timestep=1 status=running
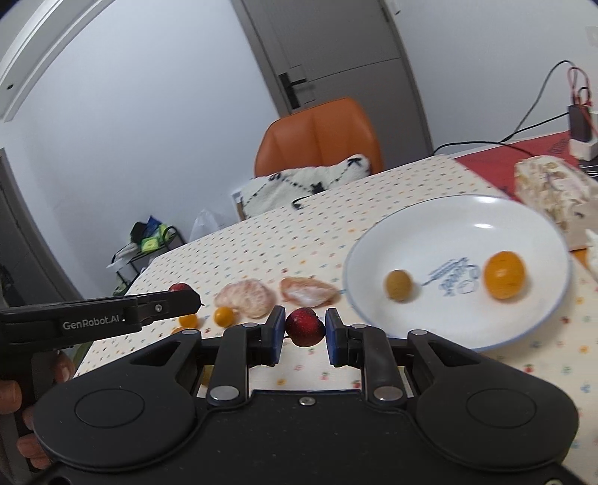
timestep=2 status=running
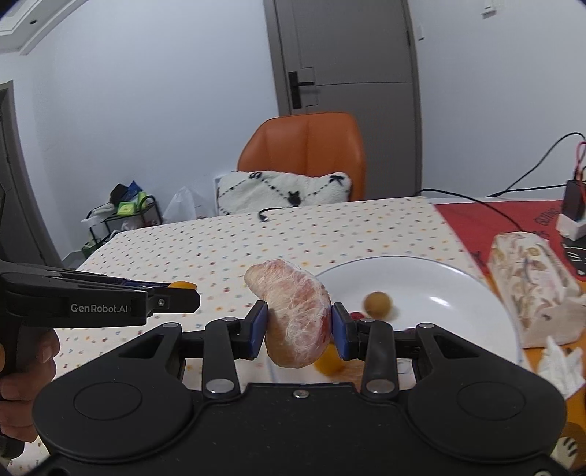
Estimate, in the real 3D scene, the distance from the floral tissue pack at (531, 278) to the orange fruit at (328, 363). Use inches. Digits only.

7.9

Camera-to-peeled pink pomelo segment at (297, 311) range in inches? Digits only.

5.5

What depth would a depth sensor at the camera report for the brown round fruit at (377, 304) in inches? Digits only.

9.5

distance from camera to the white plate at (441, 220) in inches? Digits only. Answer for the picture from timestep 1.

11.2

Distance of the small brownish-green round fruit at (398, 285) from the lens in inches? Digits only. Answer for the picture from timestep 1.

9.0

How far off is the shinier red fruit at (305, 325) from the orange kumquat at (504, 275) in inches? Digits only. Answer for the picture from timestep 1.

6.4

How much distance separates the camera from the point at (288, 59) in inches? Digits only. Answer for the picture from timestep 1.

54.2

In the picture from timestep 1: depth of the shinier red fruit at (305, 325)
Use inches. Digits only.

4.7

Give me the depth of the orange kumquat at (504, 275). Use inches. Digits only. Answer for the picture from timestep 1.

6.9

